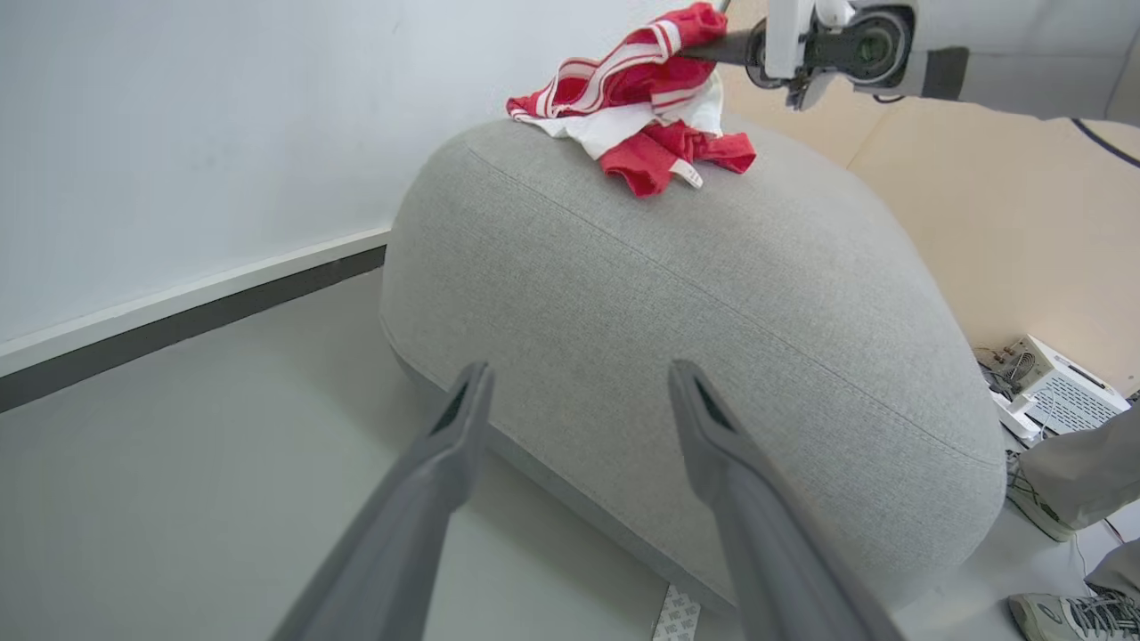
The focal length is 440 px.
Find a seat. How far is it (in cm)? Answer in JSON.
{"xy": [712, 293], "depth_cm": 31.1}
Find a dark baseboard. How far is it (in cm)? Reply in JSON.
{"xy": [178, 320], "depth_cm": 47.0}
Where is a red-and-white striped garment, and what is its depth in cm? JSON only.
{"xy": [641, 97], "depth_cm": 37.1}
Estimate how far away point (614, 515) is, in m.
0.392
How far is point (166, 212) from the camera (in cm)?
40.5
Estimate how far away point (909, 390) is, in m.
0.294
